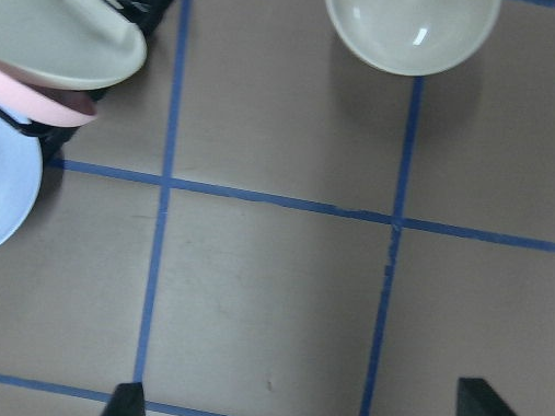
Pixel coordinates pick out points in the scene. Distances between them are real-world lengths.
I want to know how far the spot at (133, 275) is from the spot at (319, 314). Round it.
Around 20 centimetres
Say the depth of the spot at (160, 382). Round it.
Around 53 centimetres
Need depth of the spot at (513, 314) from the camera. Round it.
Around 53 centimetres
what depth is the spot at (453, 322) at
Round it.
Around 53 centimetres
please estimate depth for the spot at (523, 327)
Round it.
Around 54 centimetres
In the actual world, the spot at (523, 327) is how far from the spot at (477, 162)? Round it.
Around 18 centimetres
